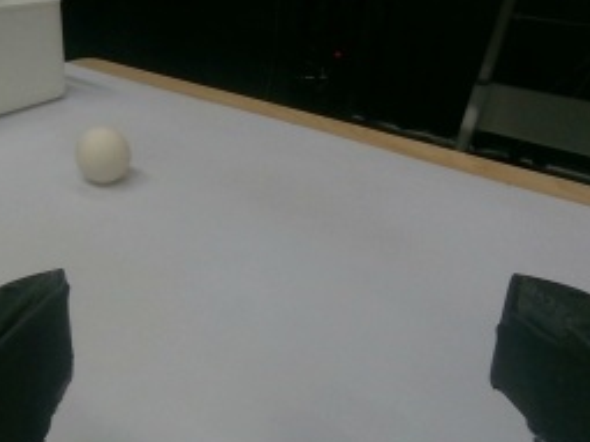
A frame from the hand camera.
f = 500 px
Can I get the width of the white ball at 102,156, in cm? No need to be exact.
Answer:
4 cm or so.
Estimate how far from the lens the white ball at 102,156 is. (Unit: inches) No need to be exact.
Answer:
I'd say 14 in.
